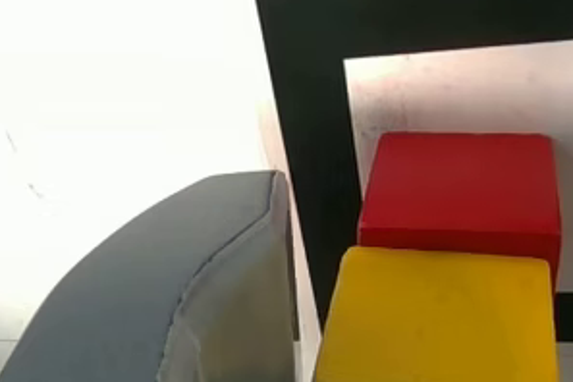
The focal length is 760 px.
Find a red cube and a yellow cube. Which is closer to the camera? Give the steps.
Red cube: pixel (460, 193), depth ≈ 15.9 cm
Yellow cube: pixel (436, 381), depth ≈ 12.3 cm
Comparison: 12.3 < 15.9
Answer: yellow cube
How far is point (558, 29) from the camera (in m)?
0.161
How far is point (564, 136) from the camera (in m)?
0.174
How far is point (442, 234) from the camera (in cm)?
15.0
